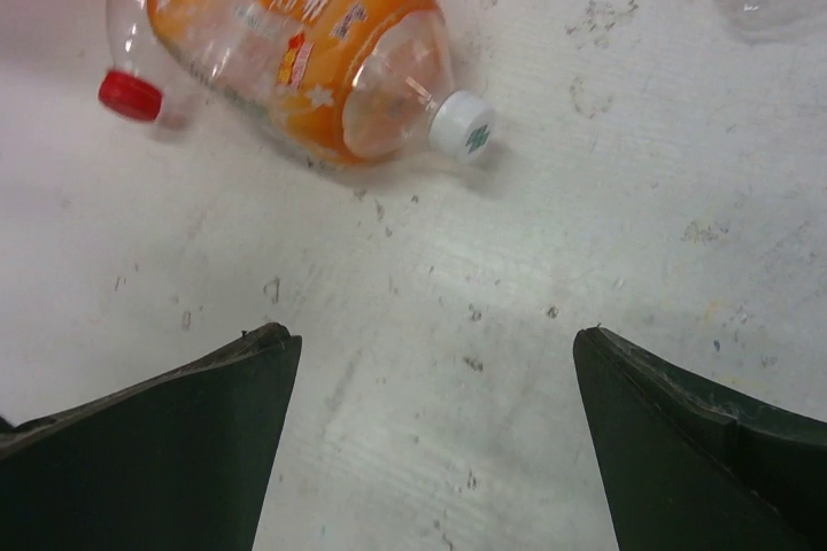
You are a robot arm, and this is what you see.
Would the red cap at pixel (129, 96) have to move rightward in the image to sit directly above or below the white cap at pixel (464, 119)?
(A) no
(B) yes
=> B
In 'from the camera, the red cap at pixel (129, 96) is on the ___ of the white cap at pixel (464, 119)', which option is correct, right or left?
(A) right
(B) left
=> B
